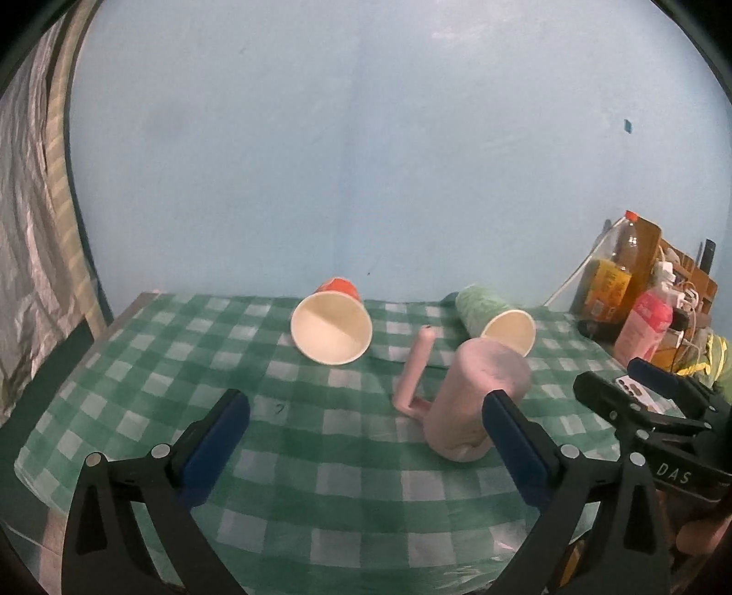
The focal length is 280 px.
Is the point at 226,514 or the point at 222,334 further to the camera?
the point at 222,334

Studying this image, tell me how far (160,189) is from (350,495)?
47.3 cm

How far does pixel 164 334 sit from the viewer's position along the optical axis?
309 millimetres

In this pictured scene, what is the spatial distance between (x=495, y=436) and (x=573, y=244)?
1.770ft

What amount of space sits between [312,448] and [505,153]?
0.467 metres

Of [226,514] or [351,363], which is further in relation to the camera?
[351,363]

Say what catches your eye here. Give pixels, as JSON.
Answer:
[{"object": "curtain", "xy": [31, 256]}]

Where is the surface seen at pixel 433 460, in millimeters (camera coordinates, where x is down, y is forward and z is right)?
(143, 215, 61)

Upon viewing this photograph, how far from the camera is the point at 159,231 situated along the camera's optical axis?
1.187 feet

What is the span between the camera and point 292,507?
0.161 meters

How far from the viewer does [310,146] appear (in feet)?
1.120

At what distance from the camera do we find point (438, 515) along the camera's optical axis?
6.54 inches

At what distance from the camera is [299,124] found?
0.324 metres

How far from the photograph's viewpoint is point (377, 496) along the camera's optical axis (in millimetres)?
181

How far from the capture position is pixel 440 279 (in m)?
0.460

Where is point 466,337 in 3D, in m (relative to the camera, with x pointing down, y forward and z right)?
(0.059, 0.396, 0.148)

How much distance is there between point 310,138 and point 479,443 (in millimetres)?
402

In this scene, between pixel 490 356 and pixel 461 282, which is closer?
pixel 490 356
